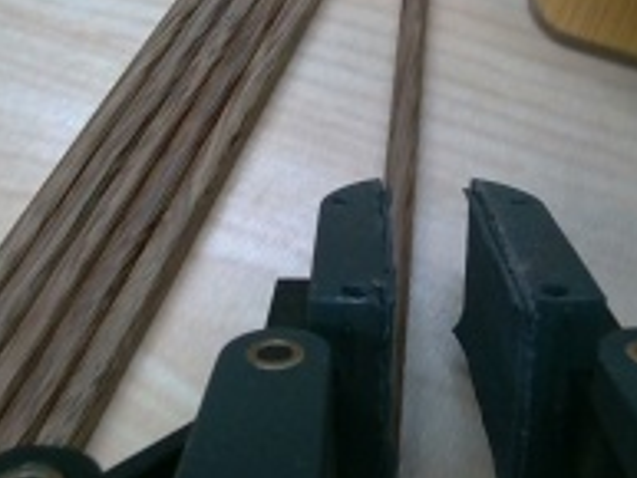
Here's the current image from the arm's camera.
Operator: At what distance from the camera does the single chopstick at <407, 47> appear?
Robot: roughly 140 millimetres
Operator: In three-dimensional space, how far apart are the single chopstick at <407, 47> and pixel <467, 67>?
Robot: roughly 12 millimetres
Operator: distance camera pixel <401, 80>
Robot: roughly 138 millimetres
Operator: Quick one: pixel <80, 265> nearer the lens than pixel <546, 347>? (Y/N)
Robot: N
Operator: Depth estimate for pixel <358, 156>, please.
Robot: roughly 135 millimetres
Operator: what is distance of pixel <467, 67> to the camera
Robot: roughly 138 millimetres
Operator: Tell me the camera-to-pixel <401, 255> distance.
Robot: roughly 126 millimetres
